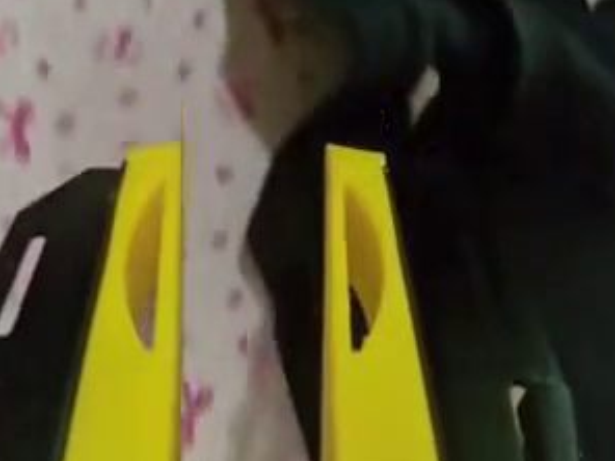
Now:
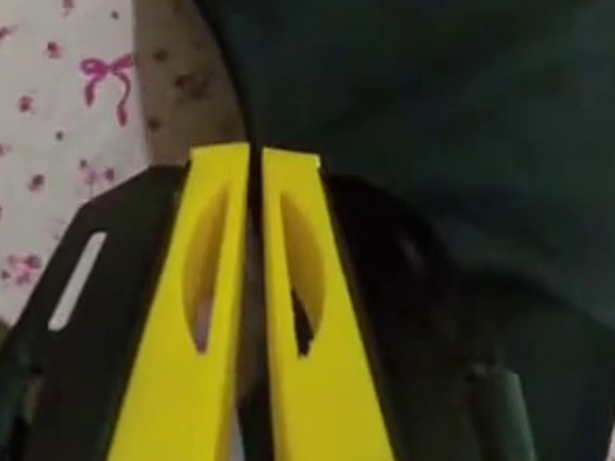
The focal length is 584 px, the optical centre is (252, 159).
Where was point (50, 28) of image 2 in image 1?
out of view
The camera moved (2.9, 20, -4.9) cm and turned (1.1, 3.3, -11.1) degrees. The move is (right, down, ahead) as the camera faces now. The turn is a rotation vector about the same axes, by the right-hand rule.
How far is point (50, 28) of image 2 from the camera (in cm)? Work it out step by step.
In image 1: out of view, so can't triangulate
Depth ≈ 23.1 cm
